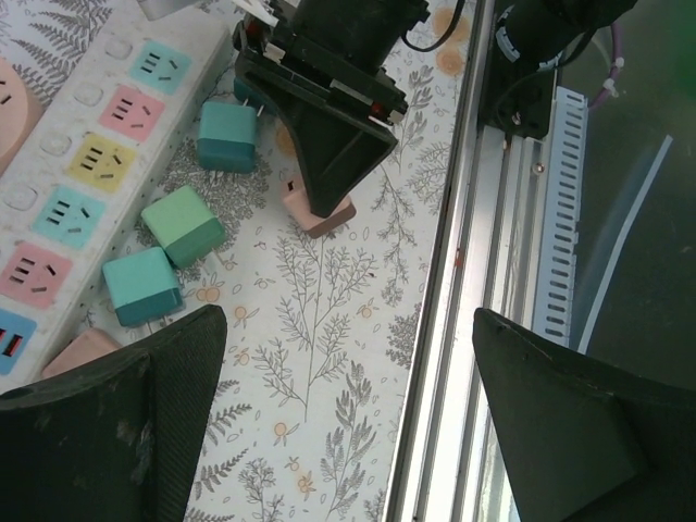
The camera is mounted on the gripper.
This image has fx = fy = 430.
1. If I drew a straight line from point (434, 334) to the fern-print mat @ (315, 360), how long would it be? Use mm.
approximately 100 mm
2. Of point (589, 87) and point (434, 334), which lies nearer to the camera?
point (434, 334)
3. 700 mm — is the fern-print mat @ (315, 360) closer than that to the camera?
yes
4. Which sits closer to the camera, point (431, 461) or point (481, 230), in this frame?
point (431, 461)
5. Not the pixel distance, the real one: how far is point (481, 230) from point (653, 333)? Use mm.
approximately 194 mm
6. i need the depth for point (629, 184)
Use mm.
approximately 423 mm
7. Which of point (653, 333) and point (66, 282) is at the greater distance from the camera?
point (653, 333)
